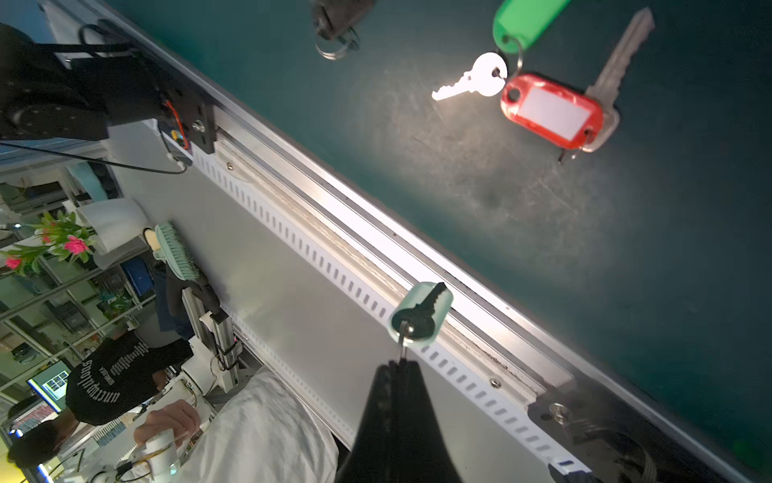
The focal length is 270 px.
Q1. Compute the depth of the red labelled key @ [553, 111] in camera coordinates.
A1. ~13.5cm

